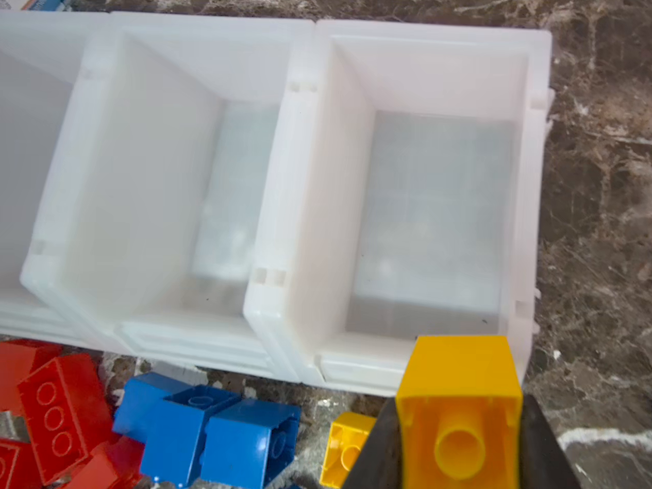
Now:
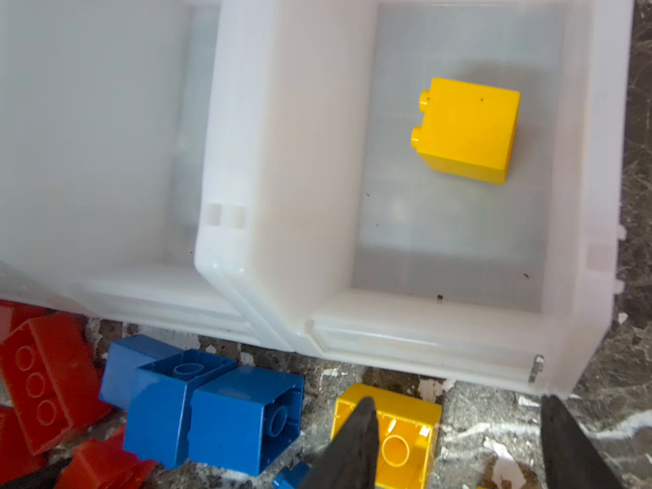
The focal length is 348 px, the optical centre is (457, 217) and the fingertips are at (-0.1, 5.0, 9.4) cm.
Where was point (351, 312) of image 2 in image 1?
[349, 348]
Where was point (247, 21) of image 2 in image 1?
[296, 146]
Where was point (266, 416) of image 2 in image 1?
[272, 439]
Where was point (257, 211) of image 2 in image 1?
[293, 273]
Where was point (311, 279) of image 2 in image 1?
[320, 323]
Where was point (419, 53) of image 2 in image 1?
[407, 149]
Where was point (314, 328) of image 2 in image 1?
[320, 362]
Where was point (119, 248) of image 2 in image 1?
[154, 296]
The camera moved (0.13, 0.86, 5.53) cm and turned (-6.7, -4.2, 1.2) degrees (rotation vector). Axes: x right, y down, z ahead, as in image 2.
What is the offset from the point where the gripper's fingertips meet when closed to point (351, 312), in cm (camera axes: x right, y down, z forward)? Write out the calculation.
Match in image 1: (349, 348)
Lens distortion: small
Without the rotation = (349, 348) rotated by (6.7, 4.2, -1.2) degrees = (382, 303)
Parallax in x = 382 − 351 = 31 px
Pixels from centre = 382 − 457 = -75 px
Depth = (focal length × move right − pixels from centre × move ahead) / parallax = (348 × 0.13 − (-75) × 5.53) / 31 = (45.24 − (-414.75)) / 31 = 459.99 / 31 = 14.8 cm
Right of the camera ≈ -4.5 cm
Down from the camera ≈ 3.7 cm
Offset = (right, down, depth) − fingertips = (-4.5, 3.7, 14.8) − (-0.1, 5.0, 9.4) = (-4.4, -1.3, 5.4) cm
If I closed now, would that point be between the fingertips? no
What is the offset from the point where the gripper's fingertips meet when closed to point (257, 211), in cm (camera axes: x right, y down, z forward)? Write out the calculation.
Match in image 1: (293, 273)
Lens distortion: small
Without the rotation = (293, 273) rotated by (6.7, 4.2, -1.2) degrees = (326, 234)
Parallax in x = 326 − 257 = 69 px
Pixels from centre = 326 − 457 = -131 px
Depth = (focal length × move right − pixels from centre × move ahead) / parallax = (348 × 0.13 − (-131) × 5.53) / 69 = (45.24 − (-724.43)) / 69 = 769.67 / 69 = 11.2 cm
Right of the camera = (x − centre x) × depth / focal length = (257 − 457) × 11.2 / 348 = -6.4 cm
Down from the camera = (y − centre y) × depth / focal length = (211 − 217) × 11.2 / 348 = -0.2 cm
Offset = (right, down, depth) − fingertips = (-6.4, -0.2, 11.2) − (-0.1, 5.0, 9.4) = (-6.3, -5.2, 1.8) cm
If I closed now, would that point be between the fingertips? no
